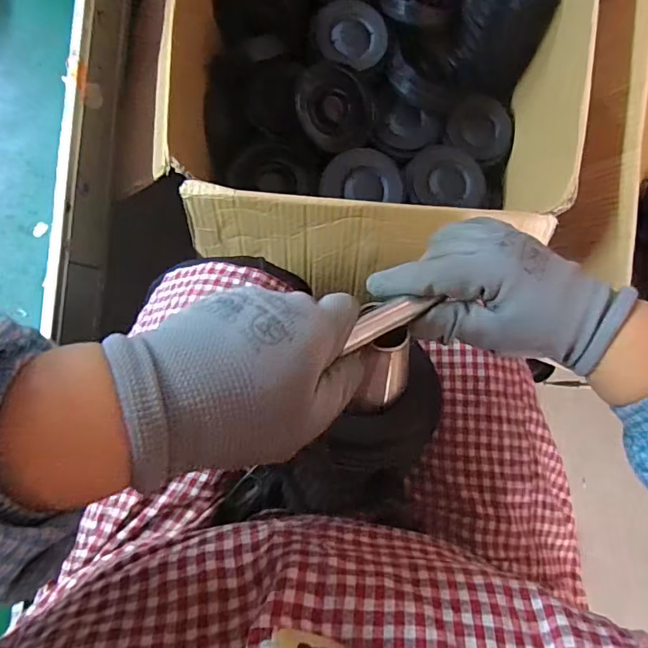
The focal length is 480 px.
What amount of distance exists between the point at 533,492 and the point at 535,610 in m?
0.155

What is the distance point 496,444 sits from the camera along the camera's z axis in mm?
380

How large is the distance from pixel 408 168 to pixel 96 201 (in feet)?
1.367

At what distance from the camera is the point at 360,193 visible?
2.211 feet

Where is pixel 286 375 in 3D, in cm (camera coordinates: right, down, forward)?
(-1.5, 2.1, 21.0)

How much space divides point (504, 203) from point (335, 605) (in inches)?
25.75

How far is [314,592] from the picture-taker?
238 mm

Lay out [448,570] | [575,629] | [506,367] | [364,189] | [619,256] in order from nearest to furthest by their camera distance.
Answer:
[575,629] → [448,570] → [506,367] → [619,256] → [364,189]

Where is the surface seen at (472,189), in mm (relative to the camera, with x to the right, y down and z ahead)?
(221, -201, 687)

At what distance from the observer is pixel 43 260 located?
19.08 inches

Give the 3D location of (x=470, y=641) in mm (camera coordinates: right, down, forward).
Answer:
(68, 144, 226)

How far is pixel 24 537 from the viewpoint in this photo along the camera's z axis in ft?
0.558

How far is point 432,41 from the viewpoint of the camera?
670 millimetres

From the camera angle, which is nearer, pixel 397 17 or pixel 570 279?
pixel 570 279

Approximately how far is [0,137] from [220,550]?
453 mm

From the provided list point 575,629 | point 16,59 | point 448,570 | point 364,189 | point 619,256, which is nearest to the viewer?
point 575,629

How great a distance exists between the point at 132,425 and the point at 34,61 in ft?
1.584

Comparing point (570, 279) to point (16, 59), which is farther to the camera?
point (16, 59)

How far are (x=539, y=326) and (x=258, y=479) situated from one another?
22.9 cm

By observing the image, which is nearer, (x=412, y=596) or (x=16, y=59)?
(x=412, y=596)

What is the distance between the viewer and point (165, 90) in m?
0.524

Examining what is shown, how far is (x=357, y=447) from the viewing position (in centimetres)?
37.8

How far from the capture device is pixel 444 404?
38.7cm
